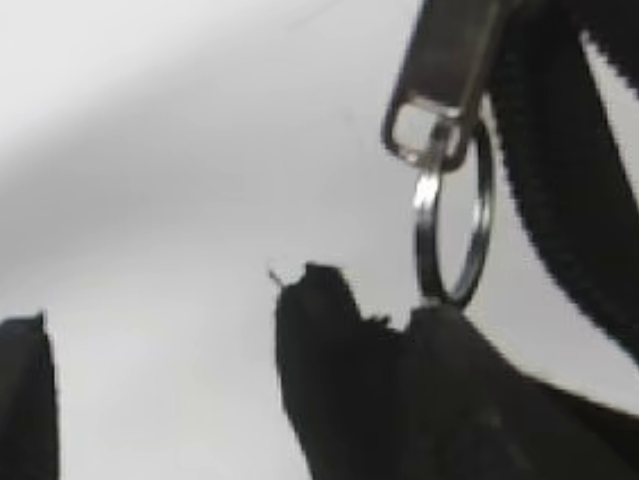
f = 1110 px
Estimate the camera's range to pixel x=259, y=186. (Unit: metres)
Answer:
Close to 0.383 metres.
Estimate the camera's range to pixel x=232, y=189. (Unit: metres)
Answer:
Close to 0.388 metres.
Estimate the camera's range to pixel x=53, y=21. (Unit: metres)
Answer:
Close to 0.466 metres.
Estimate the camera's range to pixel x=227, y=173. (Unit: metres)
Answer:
Close to 0.392 metres.
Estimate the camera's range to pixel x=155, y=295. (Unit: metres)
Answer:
Close to 0.379 metres.
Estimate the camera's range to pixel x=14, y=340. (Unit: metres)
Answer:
Close to 0.108 metres.
